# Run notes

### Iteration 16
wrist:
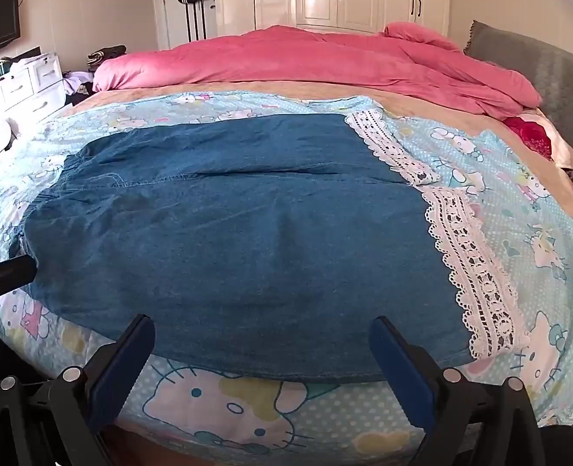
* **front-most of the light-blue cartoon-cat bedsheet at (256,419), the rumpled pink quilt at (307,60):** the light-blue cartoon-cat bedsheet
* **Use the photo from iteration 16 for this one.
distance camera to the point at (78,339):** 14.3 cm
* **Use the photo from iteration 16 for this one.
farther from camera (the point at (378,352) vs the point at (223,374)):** the point at (223,374)

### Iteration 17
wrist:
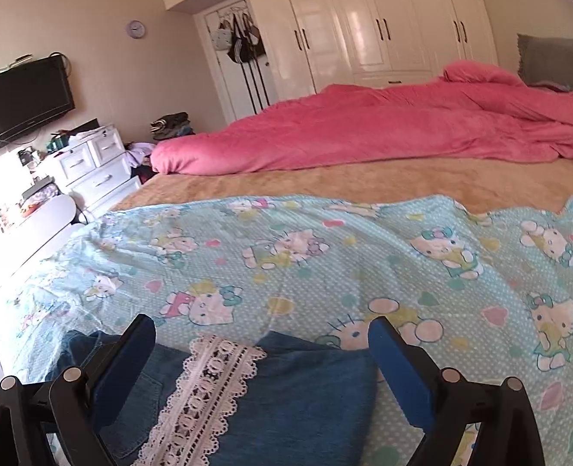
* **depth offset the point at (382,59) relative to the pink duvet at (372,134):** 136.0 cm
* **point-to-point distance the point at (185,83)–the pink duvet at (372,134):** 271.3 cm
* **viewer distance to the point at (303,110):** 81.2 cm
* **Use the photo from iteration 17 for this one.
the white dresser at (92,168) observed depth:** 127.9 cm
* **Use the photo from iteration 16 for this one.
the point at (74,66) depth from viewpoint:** 132.0 cm
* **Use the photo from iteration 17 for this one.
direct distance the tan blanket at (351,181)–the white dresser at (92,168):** 153.8 cm
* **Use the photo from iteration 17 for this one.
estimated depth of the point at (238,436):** 16.6 cm
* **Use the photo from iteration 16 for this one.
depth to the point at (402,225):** 22.1 cm
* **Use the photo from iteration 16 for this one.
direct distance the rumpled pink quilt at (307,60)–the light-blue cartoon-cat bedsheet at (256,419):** 83.6 cm
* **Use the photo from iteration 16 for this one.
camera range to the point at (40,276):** 15.2 cm
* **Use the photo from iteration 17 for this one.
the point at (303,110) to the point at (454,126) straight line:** 47.9 cm
